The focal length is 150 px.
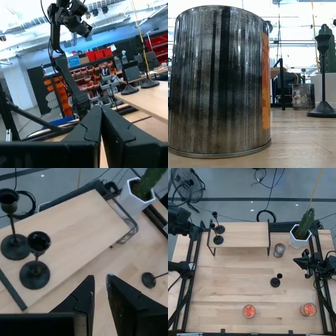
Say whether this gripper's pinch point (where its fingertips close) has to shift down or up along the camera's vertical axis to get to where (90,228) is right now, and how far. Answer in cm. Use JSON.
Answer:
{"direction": "up", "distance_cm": 9.0}

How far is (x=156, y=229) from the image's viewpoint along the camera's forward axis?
0.786 meters

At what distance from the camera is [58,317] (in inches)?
1.38

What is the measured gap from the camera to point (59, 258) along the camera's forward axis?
387 millimetres

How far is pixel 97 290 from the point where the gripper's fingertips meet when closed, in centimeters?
45.2

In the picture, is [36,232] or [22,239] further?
[22,239]

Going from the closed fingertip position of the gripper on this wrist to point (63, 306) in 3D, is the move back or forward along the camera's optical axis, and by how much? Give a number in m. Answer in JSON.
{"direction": "back", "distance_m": 0.046}

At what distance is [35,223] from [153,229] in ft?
2.029

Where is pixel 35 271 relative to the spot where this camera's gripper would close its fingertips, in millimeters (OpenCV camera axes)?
(-120, 23, 230)

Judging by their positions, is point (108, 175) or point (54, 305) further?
point (108, 175)

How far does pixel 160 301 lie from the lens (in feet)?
2.004

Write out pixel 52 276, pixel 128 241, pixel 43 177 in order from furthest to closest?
1. pixel 43 177
2. pixel 128 241
3. pixel 52 276

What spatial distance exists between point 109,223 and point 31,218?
24.0cm

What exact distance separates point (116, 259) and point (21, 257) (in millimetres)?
392

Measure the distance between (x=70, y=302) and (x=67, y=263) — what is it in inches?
12.81

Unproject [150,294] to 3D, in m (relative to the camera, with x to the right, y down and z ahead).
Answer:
(0.269, 0.174, 0.608)

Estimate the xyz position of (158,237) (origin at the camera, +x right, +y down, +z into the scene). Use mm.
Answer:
(384, -73, 767)

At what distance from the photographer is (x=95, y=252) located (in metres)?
0.431

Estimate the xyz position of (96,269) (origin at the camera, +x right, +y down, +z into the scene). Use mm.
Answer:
(49, 69, 576)

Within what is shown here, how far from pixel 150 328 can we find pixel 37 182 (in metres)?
1.884

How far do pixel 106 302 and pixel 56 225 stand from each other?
31.8 cm

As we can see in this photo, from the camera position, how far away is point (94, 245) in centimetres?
43.9

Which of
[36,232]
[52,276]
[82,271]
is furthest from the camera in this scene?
[82,271]

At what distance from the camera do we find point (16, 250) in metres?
0.348

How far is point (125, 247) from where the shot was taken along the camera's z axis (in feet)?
2.195

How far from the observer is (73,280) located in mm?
530
